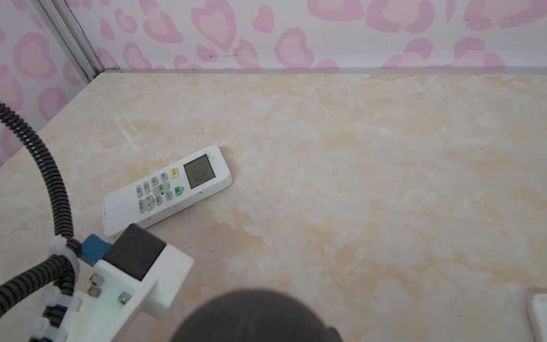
depth check: the surface at (415,97) vs the surface at (421,225), which is farther Answer: The surface at (415,97).
depth check: the screen-faced remote at (168,189) vs the surface at (318,112), which is farther Answer: The surface at (318,112).
depth check: the surface at (283,145) vs the surface at (466,212), which is farther Answer: The surface at (283,145).
depth check: the surface at (194,184) vs the surface at (221,18), which is farther Answer: The surface at (221,18).
Give me the direct distance from the surface at (421,225) to the surface at (318,112). Answer: 169mm.
